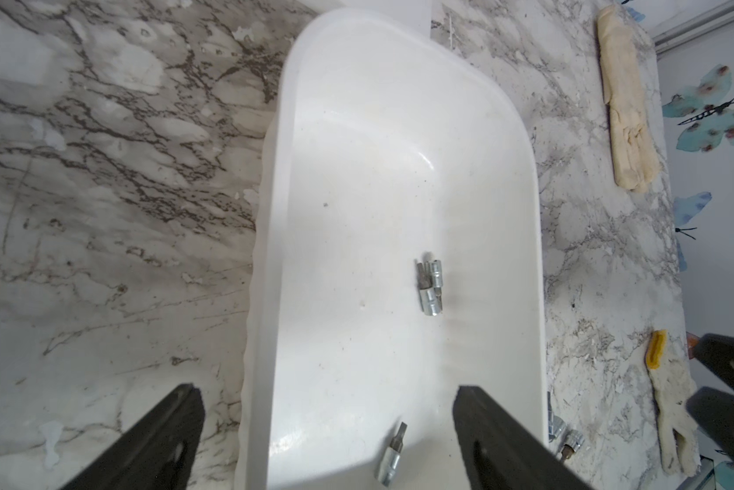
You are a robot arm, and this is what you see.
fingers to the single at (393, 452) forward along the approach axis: 1.8 inches.
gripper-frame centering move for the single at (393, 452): 1.7 inches right, then 4.5 inches down.
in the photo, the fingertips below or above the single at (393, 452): Above.
